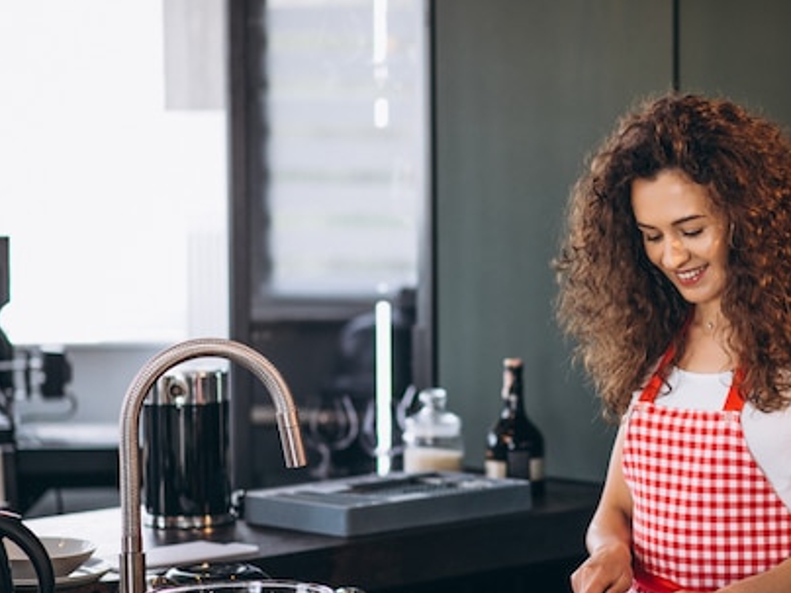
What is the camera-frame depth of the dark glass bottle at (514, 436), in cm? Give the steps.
Opposite edges: (517, 357), (514, 479)
Physical size across the view ≈ 25.5 cm
Apparent size = √((517 - 514)² + (479 - 357)²) = 122 px
Focal length ≈ 1800 px
Distance from the camera = focal length · physical size / apparent size = 1800 · 25.5 / 122 = 376.2 cm
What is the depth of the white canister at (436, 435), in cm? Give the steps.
Opposite edges: (432, 387), (432, 472)
Physical size across the view ≈ 18.6 cm
Apparent size = 472 - 387 = 85 px
Distance from the camera = focal length · physical size / apparent size = 1800 · 18.6 / 85 = 393.9 cm
